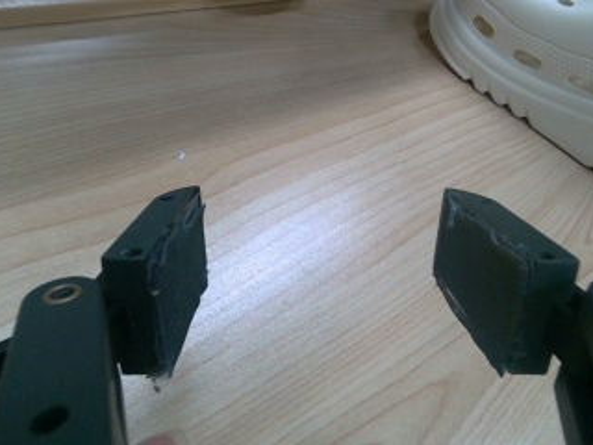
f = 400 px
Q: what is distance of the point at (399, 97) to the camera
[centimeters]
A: 25.8 cm
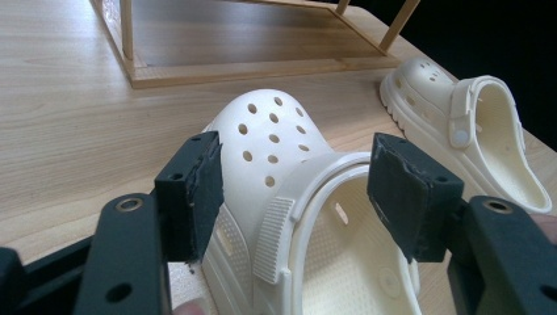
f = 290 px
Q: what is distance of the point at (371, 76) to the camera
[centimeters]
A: 46.6 cm
